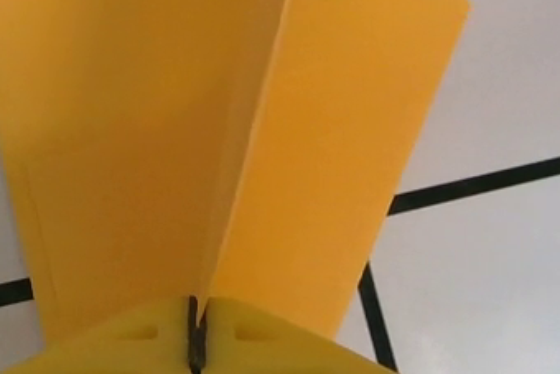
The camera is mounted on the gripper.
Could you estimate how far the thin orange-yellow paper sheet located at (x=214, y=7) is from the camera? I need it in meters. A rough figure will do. 0.14 m
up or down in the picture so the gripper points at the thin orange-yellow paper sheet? Up
